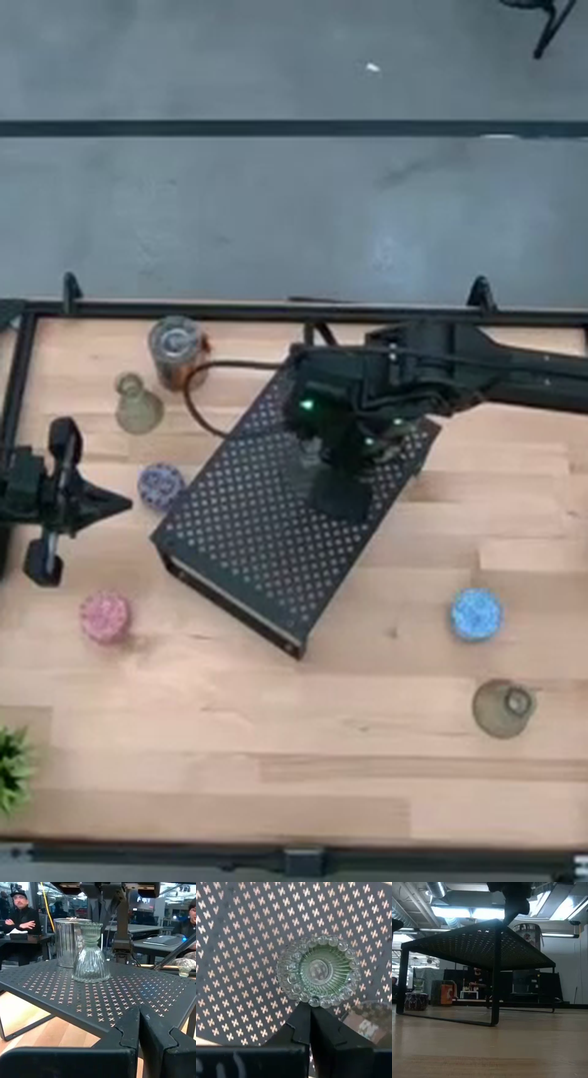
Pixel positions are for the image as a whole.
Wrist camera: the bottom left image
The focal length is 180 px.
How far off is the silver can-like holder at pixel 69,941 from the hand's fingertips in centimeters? 27.5 cm.
